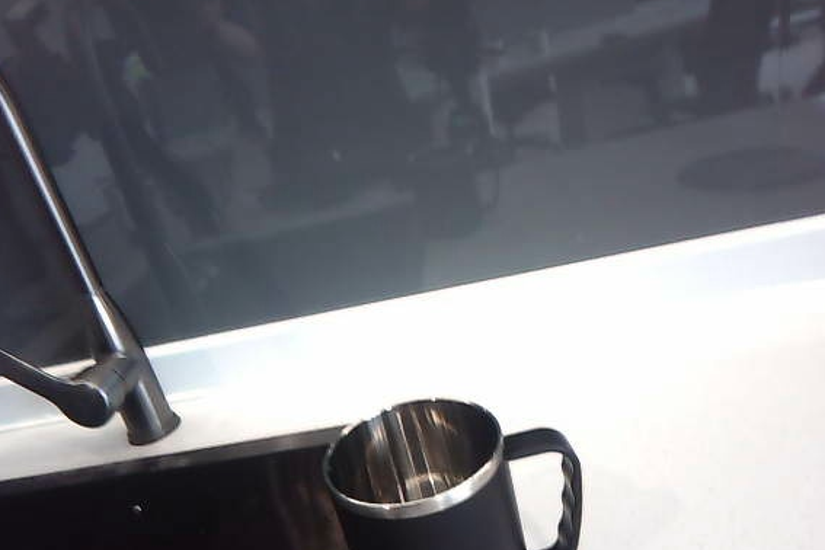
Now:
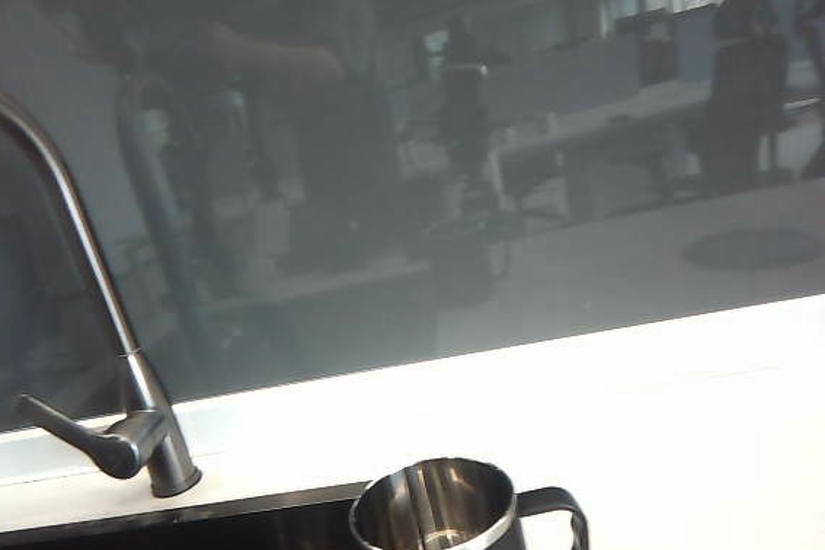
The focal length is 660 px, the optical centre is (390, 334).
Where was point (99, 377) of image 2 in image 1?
[73, 321]
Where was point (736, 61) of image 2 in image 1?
out of view
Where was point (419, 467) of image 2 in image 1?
[398, 410]
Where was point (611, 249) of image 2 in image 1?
[606, 177]
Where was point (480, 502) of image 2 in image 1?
[465, 445]
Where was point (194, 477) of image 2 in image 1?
[171, 424]
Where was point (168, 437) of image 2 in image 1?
[141, 382]
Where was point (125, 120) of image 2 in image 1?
[78, 41]
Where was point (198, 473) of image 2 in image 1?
[176, 419]
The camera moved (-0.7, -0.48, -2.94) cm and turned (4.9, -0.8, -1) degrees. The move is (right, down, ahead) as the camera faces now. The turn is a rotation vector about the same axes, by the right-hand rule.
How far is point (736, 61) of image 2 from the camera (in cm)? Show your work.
Same point in image 1: out of view, so can't triangulate
Depth by eye ≈ 54.7 cm
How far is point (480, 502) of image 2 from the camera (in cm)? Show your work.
Same point in image 1: (465, 445)
Lens distortion: small
Without the rotation = (465, 445) rotated by (-4.9, 0.8, 1) degrees = (473, 506)
Disparity in x = 473 − 480 = -7 px, too small to triangulate
Depth by eye ≈ 35.1 cm
